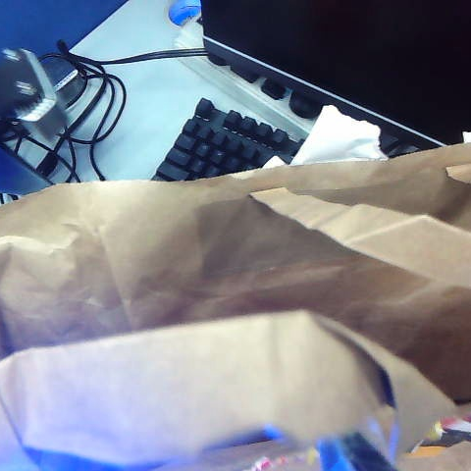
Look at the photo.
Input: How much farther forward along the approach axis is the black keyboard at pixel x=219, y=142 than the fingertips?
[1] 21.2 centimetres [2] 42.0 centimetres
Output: 2
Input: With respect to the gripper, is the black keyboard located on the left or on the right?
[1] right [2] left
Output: 1
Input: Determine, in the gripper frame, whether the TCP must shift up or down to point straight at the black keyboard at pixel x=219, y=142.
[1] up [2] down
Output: 2
